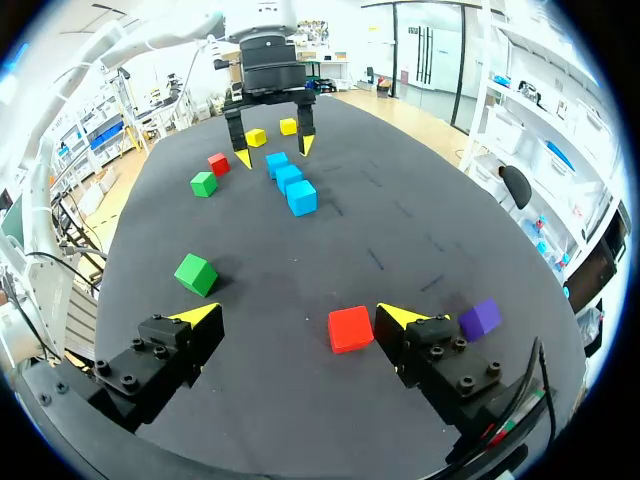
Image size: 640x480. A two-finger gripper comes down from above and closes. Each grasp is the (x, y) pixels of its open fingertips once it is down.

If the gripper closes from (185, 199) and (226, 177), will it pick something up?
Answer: Yes

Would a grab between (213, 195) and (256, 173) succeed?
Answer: No

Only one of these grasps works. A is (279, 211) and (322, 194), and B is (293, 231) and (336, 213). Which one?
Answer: A

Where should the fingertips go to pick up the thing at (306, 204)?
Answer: [[282, 209], [319, 196]]

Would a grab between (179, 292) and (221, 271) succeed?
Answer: Yes

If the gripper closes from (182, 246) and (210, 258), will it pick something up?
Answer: No

